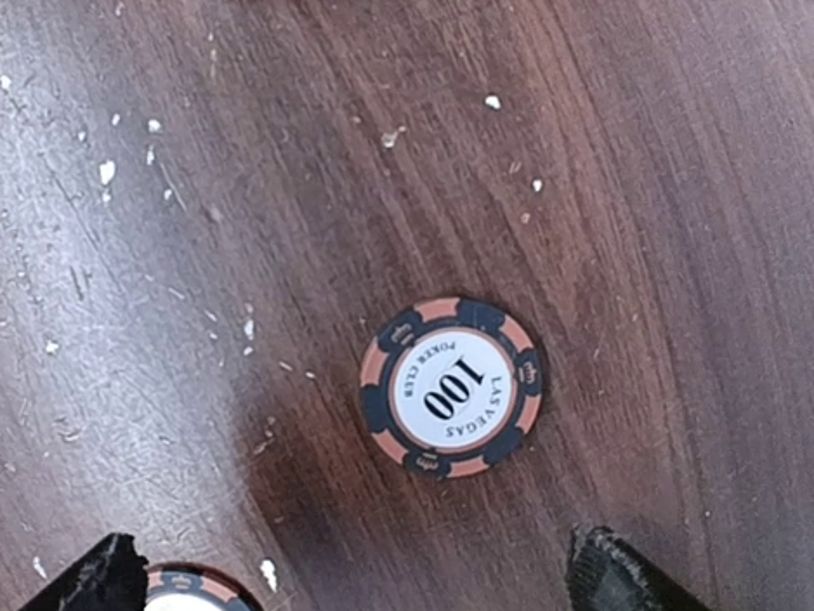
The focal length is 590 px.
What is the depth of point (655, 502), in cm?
12.9
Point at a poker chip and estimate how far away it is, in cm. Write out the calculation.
Location: (452, 372)
Opposite edges: (361, 388), (542, 388)
Size in pixels = 542 - 361 = 181 px
True size ~ 4.0 cm
Distance = focal length * true size / size in pixels = 590 * 4.0 / 181 = 13.0 cm
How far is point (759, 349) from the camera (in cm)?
12.9
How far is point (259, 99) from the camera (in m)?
0.13
